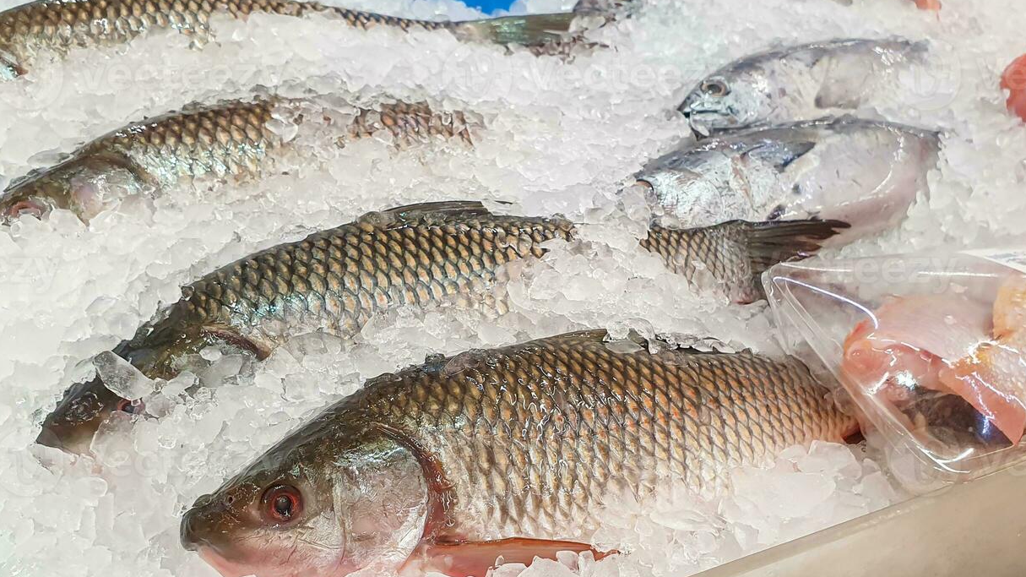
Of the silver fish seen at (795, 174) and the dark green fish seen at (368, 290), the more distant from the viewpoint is the silver fish.
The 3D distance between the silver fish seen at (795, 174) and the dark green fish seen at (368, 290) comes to 27.5 centimetres.
